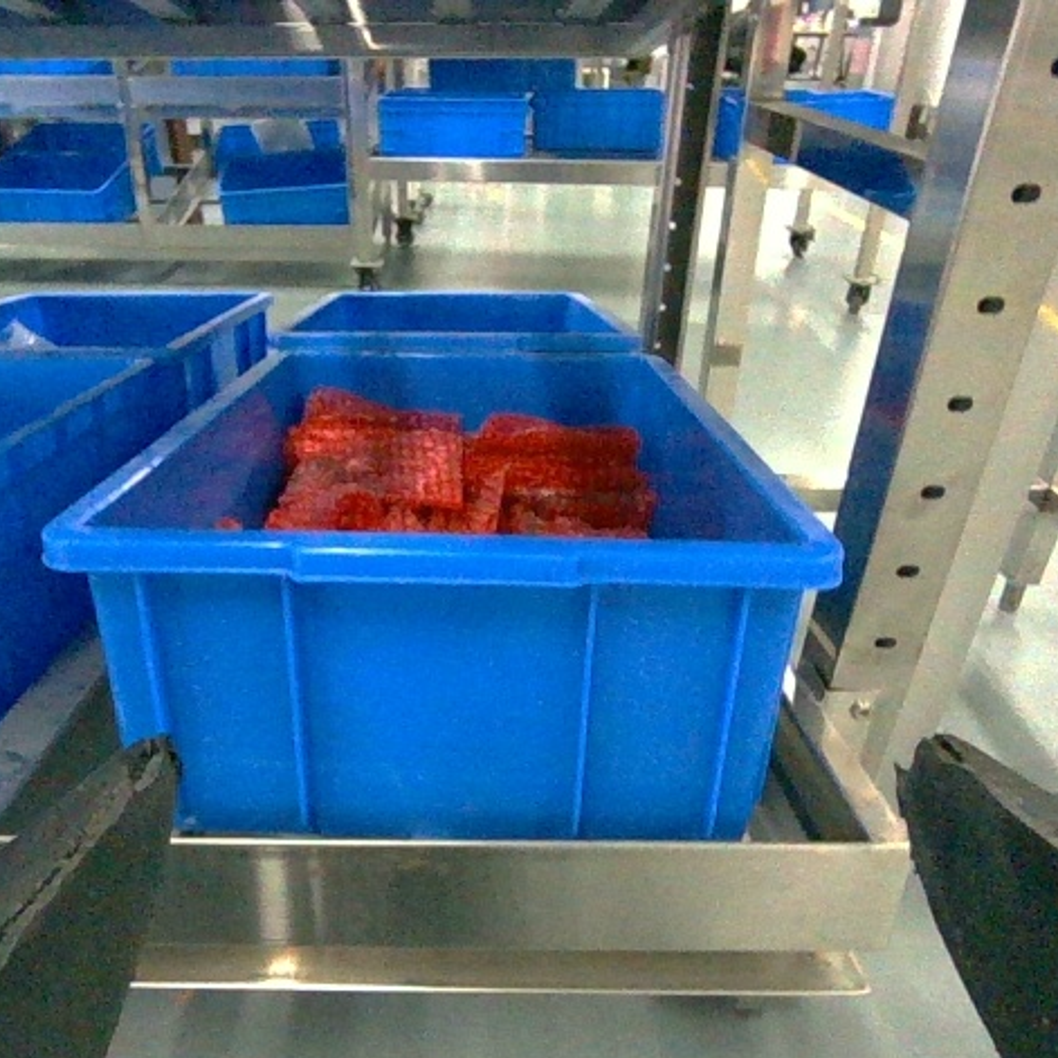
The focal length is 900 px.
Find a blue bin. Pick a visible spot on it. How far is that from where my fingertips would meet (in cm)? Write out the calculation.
Where the fingertips would meet: at (536, 761), depth ~ 10.1 cm
Blue bin: at (499, 686), depth ~ 41.7 cm
Ahead = object depth - fingertip depth = 41.7 - 10.1 = 31.6 cm
Right of the fingertips ~ 1.1 cm
Down from the fingertips ~ 3.7 cm
Distance = sqrt(ahead**2 + right**2 + down**2) = sqrt(31.6**2 + 1.1**2 + 3.7**2) = 31.8 cm
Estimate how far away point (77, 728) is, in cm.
54.0
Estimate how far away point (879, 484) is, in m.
0.50
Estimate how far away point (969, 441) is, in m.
0.47
